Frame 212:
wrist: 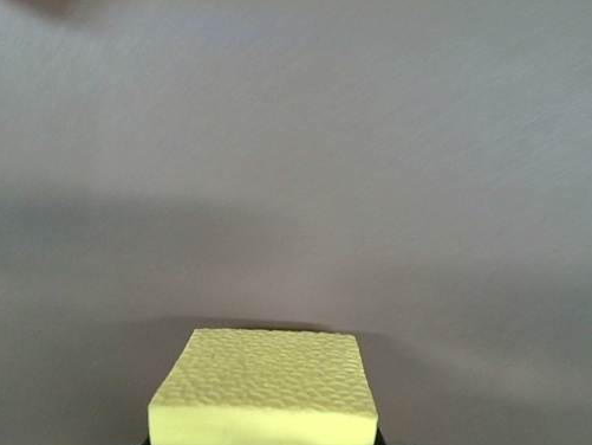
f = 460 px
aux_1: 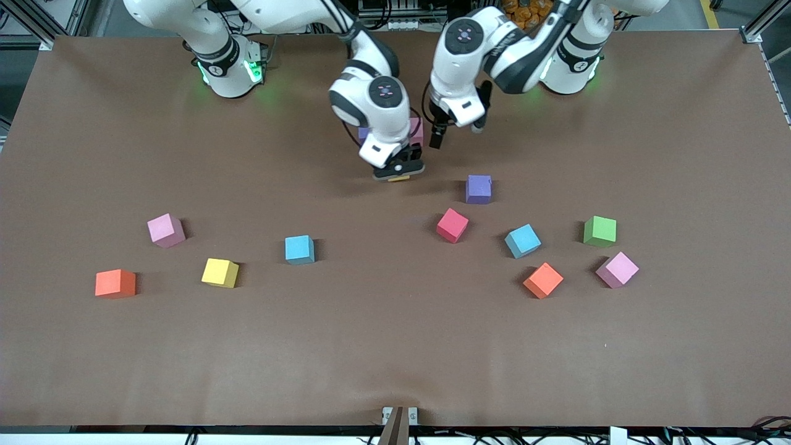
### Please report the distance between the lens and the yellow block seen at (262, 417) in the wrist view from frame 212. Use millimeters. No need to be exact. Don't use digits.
one hundred ten millimetres

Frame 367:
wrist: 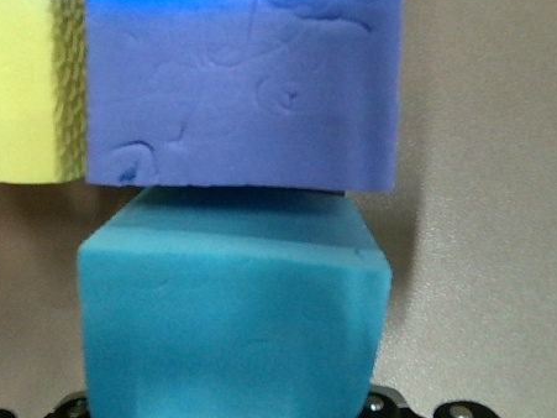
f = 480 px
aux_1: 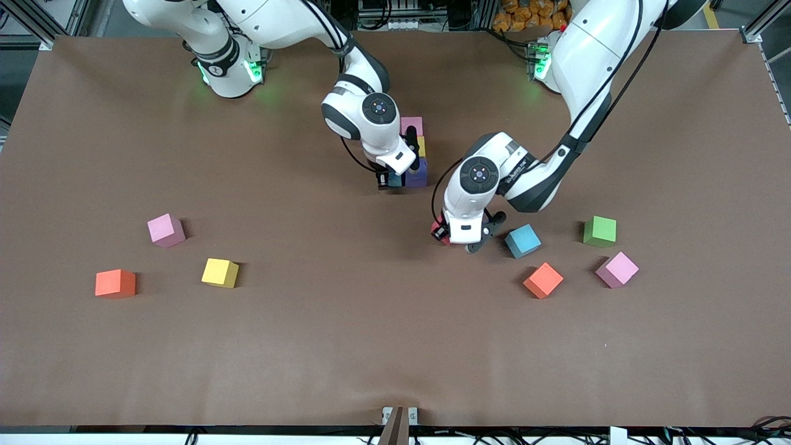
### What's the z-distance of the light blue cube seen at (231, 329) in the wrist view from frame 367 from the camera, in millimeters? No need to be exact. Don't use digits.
ninety-three millimetres

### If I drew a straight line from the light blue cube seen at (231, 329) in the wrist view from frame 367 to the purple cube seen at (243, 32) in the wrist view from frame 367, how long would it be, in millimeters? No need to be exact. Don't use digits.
fifty-six millimetres

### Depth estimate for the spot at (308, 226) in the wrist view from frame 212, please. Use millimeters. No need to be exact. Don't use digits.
one hundred eighty-seven millimetres

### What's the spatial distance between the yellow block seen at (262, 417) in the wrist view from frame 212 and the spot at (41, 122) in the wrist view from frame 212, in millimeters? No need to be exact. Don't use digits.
one hundred fifty-one millimetres

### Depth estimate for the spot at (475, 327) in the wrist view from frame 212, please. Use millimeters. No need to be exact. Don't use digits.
one hundred eighty-eight millimetres

